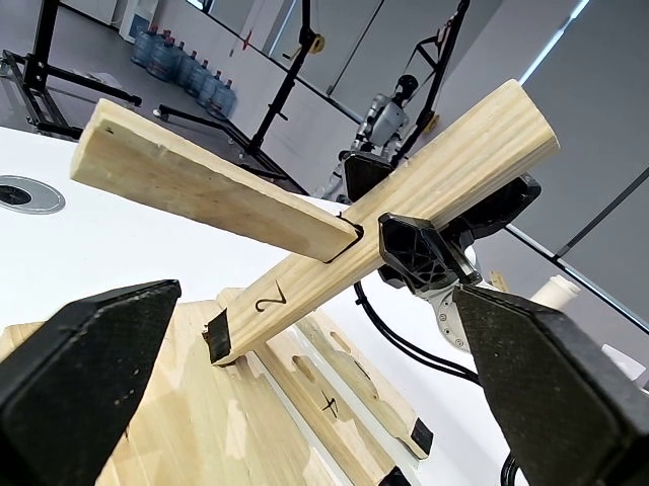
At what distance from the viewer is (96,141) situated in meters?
0.086

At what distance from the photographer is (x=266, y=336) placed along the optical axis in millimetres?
209

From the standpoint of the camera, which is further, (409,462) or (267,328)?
(409,462)

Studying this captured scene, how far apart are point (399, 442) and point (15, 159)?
1.601 ft

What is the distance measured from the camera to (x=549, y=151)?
5.33 inches

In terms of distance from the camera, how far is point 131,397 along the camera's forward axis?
75mm

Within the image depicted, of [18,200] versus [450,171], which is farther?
[18,200]

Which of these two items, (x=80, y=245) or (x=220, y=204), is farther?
(x=80, y=245)

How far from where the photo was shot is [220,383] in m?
0.220

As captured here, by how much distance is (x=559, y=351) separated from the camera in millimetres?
57

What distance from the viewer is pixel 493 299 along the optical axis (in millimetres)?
77

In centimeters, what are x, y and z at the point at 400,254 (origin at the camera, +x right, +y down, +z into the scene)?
(3.6, -0.5, 14.8)

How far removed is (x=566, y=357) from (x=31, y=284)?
31.3 cm

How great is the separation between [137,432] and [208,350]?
72 millimetres

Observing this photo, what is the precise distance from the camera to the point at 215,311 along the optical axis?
0.890ft

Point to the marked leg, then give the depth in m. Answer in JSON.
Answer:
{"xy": [406, 203], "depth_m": 0.156}

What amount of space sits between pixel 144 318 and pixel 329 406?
216mm

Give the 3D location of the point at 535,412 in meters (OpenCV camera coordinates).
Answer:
(0.043, 0.030, 0.062)
